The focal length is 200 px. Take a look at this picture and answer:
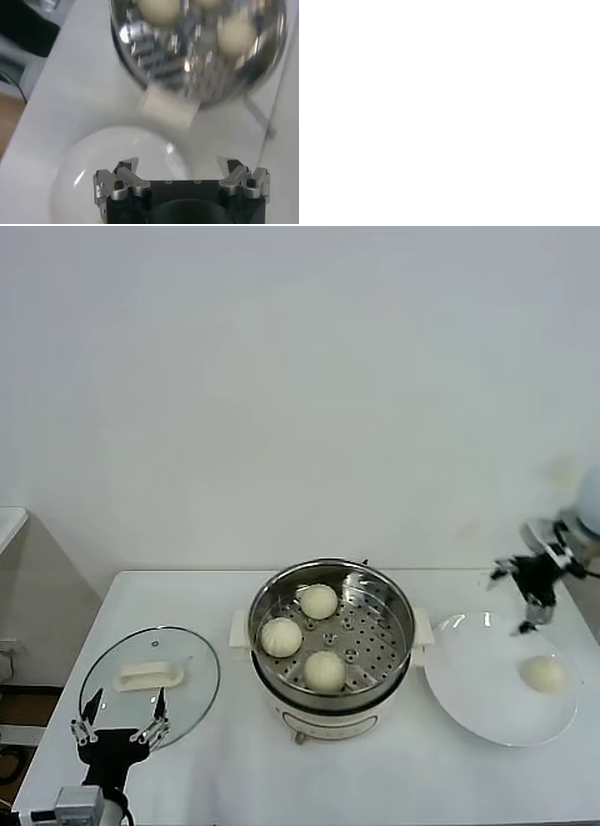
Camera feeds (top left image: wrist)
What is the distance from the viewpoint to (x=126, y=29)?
1.171ft

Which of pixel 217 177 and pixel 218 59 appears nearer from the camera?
pixel 218 59

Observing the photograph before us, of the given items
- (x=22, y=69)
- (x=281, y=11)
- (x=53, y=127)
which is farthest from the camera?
(x=22, y=69)

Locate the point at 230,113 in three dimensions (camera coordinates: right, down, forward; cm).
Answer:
(19.9, 0.4, 47.0)

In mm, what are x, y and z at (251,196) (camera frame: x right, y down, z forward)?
(73, 60, 134)

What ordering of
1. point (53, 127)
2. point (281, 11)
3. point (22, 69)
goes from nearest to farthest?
point (281, 11) → point (53, 127) → point (22, 69)

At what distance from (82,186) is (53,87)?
222 mm

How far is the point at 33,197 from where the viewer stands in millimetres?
424

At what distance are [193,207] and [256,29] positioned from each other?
14.31 inches

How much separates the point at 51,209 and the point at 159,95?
32.5 centimetres

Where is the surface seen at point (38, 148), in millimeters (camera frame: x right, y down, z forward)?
(-231, 76, 440)

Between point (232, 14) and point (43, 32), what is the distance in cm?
83.4

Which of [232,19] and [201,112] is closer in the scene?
[232,19]

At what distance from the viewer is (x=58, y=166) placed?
43.6 centimetres

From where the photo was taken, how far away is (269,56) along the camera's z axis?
1.091 ft

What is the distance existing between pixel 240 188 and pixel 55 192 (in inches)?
15.76

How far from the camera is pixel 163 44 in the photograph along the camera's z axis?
0.369m

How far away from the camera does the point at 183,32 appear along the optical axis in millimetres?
373

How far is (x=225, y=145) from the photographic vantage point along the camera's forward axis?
46.3 centimetres

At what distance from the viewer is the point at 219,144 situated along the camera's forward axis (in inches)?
18.17

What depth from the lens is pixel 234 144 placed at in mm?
465

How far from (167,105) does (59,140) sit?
0.807 feet

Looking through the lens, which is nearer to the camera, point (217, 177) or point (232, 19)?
point (232, 19)
